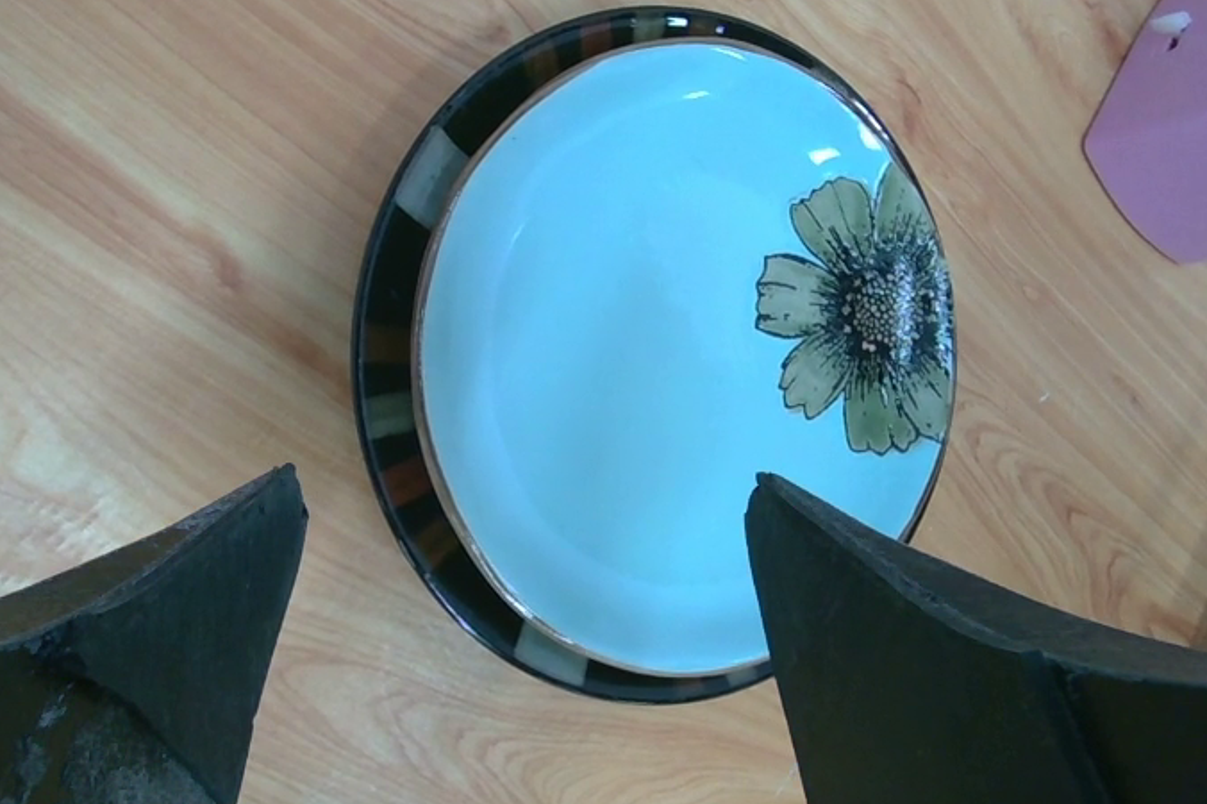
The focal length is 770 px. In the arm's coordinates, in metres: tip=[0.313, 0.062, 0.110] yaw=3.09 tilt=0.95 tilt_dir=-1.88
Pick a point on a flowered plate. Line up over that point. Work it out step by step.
Flowered plate: pixel (657, 368)
Going straight down, the gripper lands at: (438, 464)
Error right in the picture ≈ 0.078 m
Error up in the picture ≈ 0.030 m
Picture right, in the arm's axes = (cos(yaw), sin(yaw)) = (cos(3.09), sin(3.09)) = (-0.999, 0.052)
Picture up, in the arm's axes = (-sin(yaw), cos(yaw)) = (-0.052, -0.999)
Move = error right * picture right + error up * picture up = 0.078 * (-0.999, 0.052) + 0.030 * (-0.052, -0.999) = (-0.079, -0.026) m
Target = tip + move = (0.313, 0.062) + (-0.079, -0.026) = (0.234, 0.036) m
Distance to move = sqrt((-0.079)^2 + (-0.026)^2) = 0.083 m
Already lined up (within 0.02 m)? 0.083 >= 0.02, so no
